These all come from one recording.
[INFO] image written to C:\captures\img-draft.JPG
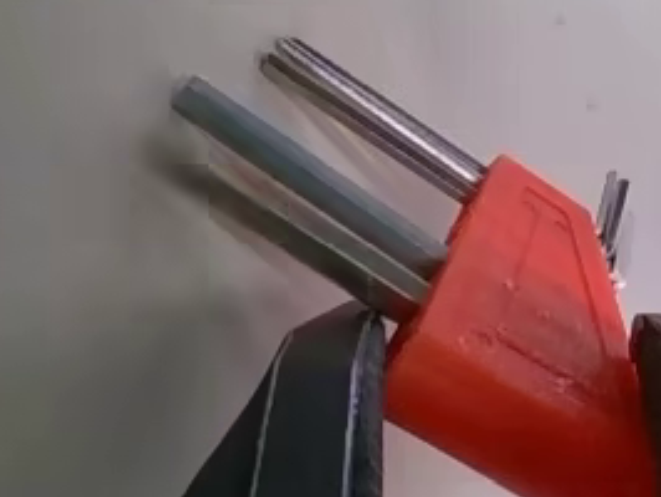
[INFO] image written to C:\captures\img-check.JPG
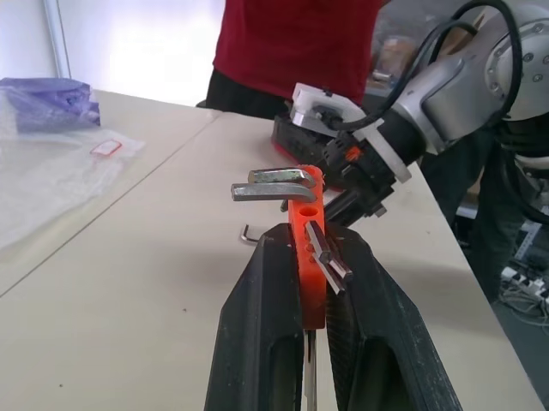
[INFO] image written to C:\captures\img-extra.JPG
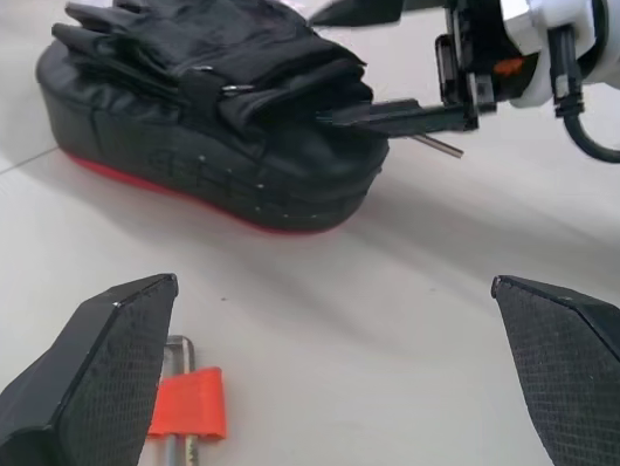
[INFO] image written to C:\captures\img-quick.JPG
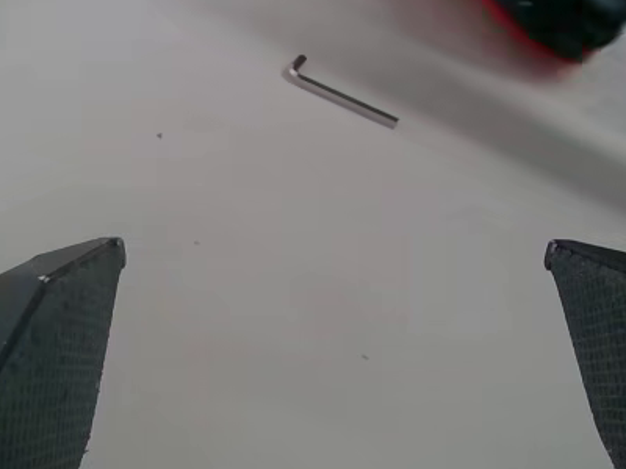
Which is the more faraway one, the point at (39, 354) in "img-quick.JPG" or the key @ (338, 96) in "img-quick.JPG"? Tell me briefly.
The key @ (338, 96) in "img-quick.JPG" sits farther back.

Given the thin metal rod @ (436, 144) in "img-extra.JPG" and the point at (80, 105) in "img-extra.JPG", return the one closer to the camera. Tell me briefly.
That would be the point at (80, 105) in "img-extra.JPG".

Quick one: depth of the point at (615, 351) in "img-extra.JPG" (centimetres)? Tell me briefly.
Roughly 6.5 cm.

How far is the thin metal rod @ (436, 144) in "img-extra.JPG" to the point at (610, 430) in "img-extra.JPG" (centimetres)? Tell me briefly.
About 32.9 cm.

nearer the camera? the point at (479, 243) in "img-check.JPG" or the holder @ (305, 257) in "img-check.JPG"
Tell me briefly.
The closer one is the holder @ (305, 257) in "img-check.JPG".

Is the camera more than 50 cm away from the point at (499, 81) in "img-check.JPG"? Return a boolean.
false

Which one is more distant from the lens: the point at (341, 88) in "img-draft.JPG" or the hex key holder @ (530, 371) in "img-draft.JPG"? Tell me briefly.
It's the point at (341, 88) in "img-draft.JPG".

